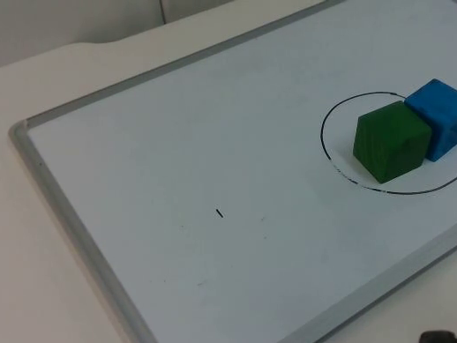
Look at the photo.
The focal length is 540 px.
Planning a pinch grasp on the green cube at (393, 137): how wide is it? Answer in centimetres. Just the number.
7.2
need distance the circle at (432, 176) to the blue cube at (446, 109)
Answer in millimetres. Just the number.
64
